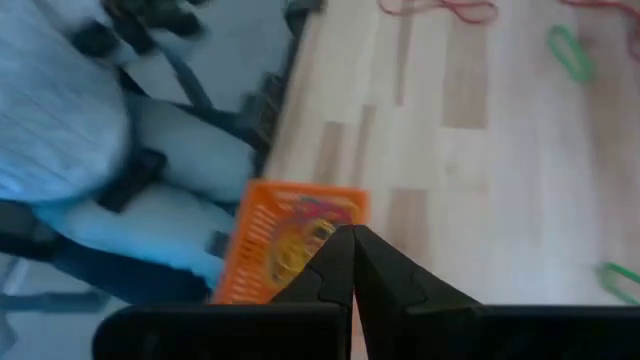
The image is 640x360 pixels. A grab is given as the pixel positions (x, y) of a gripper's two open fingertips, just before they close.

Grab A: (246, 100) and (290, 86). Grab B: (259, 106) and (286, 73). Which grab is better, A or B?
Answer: A

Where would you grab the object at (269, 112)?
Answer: [[234, 141], [284, 110]]

